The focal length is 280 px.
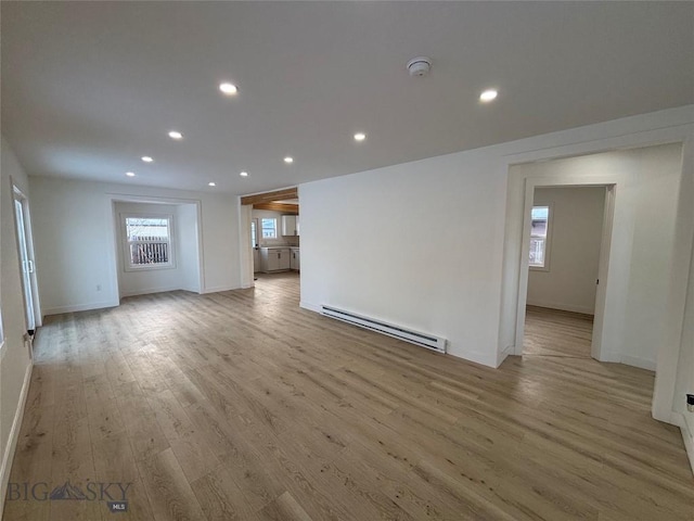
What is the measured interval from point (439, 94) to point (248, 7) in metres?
1.29

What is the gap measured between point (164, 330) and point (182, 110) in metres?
3.45

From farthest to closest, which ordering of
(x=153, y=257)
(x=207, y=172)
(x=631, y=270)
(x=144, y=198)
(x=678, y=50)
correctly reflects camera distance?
(x=153, y=257) → (x=144, y=198) → (x=207, y=172) → (x=631, y=270) → (x=678, y=50)

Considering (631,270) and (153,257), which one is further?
(153,257)

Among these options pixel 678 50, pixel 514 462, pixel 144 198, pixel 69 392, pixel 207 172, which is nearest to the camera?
pixel 678 50

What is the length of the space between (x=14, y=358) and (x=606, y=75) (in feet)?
15.6

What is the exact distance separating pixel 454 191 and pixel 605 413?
2.49 m

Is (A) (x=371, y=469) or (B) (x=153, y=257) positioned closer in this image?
(A) (x=371, y=469)

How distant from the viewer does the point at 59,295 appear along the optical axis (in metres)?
5.08

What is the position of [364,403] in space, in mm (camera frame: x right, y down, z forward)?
(159, 1270, 2451)

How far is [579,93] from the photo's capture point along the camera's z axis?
1.87 m

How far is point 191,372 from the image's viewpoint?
2953 millimetres

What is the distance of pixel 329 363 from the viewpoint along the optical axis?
126 inches

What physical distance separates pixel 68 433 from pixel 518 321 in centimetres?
449

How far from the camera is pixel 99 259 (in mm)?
5422

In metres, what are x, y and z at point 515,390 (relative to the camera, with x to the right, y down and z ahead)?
(1.62, 1.25, 2.65)

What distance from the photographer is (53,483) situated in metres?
1.66

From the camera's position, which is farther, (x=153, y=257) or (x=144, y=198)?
(x=153, y=257)

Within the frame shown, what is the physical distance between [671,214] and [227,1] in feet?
13.9

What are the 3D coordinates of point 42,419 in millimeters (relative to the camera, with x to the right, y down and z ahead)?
(-2445, 1277, 2213)

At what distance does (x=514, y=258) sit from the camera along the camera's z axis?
3.28 meters

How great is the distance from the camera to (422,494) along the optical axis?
5.24ft

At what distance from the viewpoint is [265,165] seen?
3.93 metres
